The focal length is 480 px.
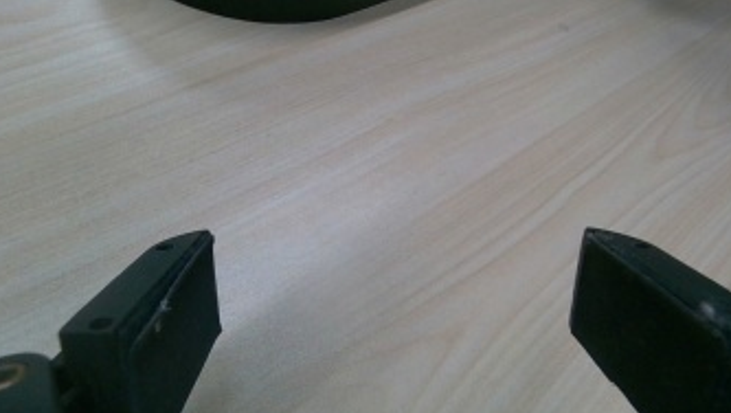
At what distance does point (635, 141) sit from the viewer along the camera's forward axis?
0.223 meters

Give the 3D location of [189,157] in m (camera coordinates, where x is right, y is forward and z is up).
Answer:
(-0.058, 0.155, 0.016)

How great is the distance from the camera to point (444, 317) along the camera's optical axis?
15.3cm

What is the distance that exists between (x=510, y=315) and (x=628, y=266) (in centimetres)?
8.3

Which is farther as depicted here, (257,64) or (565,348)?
(257,64)

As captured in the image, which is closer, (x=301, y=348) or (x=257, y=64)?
(x=301, y=348)

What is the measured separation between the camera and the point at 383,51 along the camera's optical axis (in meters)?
0.205

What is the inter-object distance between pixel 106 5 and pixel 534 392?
20.1 centimetres

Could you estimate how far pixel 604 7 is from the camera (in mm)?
273

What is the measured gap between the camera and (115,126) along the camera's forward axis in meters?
0.153

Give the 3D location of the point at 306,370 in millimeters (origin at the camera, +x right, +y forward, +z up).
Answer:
(-17, 133, -47)

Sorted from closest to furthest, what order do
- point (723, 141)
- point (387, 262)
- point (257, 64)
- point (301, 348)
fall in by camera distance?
1. point (301, 348)
2. point (387, 262)
3. point (257, 64)
4. point (723, 141)

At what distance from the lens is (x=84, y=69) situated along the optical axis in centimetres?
16.0

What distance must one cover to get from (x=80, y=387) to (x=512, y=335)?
0.426ft

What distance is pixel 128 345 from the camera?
0.205 ft

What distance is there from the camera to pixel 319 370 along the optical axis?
0.134 metres

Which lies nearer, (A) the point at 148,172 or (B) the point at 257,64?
(A) the point at 148,172

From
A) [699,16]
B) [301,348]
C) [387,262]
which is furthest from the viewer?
[699,16]

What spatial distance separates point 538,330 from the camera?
16.0cm

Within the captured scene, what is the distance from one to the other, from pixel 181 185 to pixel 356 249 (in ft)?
0.196

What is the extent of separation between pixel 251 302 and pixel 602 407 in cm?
11.7

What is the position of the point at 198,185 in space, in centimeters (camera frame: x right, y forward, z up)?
(-5.4, 15.1, 0.7)

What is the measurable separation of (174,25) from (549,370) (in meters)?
0.181
